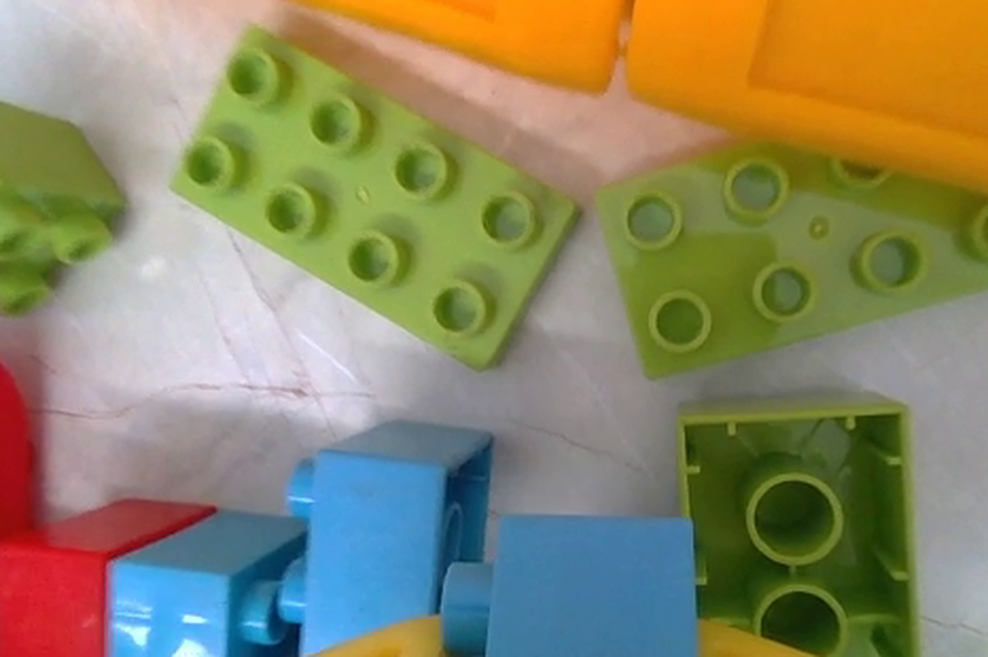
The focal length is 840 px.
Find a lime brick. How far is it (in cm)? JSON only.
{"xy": [372, 198], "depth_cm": 13.7}
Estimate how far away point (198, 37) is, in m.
0.150
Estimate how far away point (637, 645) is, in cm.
7.4
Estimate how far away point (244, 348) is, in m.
0.151
